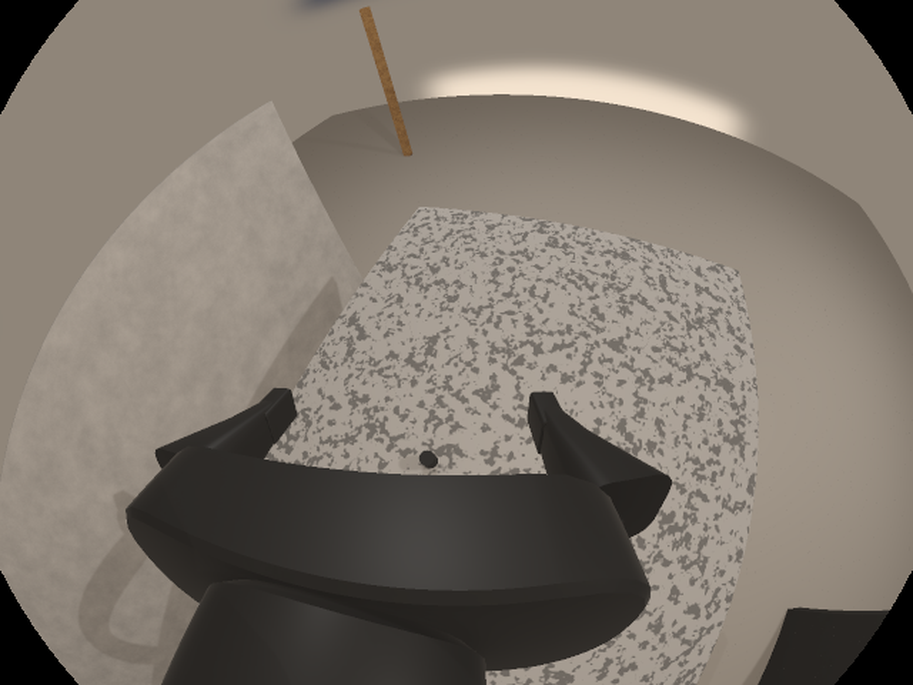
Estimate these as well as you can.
### If we only count the gripper's forward direction, how far is the cap from the fingertips?
138 millimeters.

### Starting from the current fingertip position, how should the arm move in the gripper frame to reach the point at (514, 276)?
Right 99 millimeters, up 5 millimeters, forward 336 millimeters.

### Gripper vs the cap in the camera picture: move up or move down to point straight at it?
Down.

